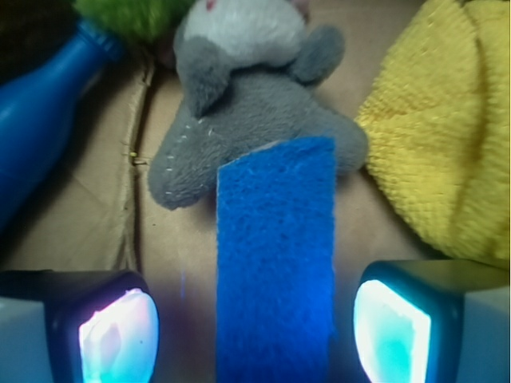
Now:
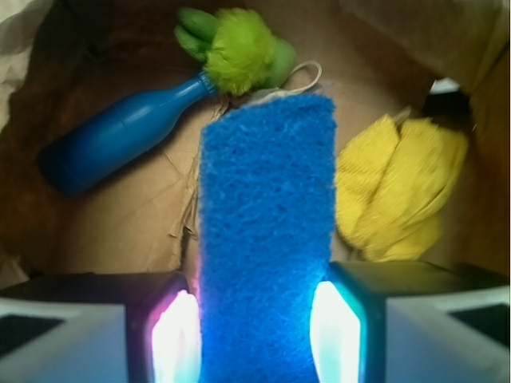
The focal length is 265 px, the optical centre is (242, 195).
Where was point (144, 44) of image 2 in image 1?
[23, 29]
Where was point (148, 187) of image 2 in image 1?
[60, 240]
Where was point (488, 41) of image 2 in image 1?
out of view
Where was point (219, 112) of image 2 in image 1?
[143, 83]
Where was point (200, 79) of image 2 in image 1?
[80, 32]
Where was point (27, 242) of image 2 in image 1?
out of view
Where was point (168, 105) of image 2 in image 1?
[41, 95]
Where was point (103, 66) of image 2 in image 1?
out of view
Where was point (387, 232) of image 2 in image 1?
out of view
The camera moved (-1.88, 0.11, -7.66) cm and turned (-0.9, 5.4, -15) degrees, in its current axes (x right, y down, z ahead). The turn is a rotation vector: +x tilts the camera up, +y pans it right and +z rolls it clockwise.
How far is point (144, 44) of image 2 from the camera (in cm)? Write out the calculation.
In image 1: (23, 29)
Lens distortion: too large to triangulate
Depth ≈ 17.1 cm
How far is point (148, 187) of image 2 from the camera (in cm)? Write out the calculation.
In image 1: (60, 240)
Lens distortion: too large to triangulate
Depth ≈ 16.4 cm
